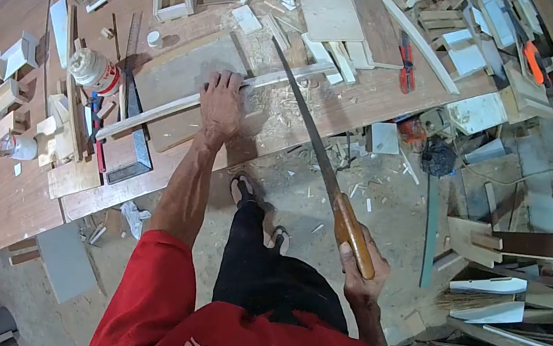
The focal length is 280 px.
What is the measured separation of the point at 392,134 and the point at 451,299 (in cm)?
107.3

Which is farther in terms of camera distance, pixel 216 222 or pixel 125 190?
pixel 216 222

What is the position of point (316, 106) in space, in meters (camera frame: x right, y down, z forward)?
(0.084, -0.138, 0.561)

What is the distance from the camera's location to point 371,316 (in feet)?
1.233

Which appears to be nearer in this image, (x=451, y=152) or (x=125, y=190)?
(x=125, y=190)

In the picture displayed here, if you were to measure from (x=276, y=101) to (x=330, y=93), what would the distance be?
4.56 inches

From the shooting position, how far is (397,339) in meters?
1.303

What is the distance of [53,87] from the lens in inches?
21.66

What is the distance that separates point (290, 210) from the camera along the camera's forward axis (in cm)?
130.7

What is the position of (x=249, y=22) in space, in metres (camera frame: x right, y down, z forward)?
(-0.054, -0.346, 0.563)

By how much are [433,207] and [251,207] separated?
3.272 feet

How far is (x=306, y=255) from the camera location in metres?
1.290

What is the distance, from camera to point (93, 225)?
1256 mm

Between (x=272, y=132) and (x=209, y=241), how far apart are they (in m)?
0.909

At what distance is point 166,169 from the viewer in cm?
54.4

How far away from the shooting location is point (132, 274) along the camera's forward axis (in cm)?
28.5

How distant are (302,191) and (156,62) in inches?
36.16

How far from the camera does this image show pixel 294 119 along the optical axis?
55.7 cm

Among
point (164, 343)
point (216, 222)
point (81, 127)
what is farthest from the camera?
point (216, 222)

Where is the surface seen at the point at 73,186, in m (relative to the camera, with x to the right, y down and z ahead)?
(-0.482, 0.027, 0.528)

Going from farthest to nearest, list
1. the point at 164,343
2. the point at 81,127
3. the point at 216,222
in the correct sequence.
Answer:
the point at 216,222, the point at 81,127, the point at 164,343

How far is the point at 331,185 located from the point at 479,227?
1177mm

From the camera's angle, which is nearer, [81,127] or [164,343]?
[164,343]
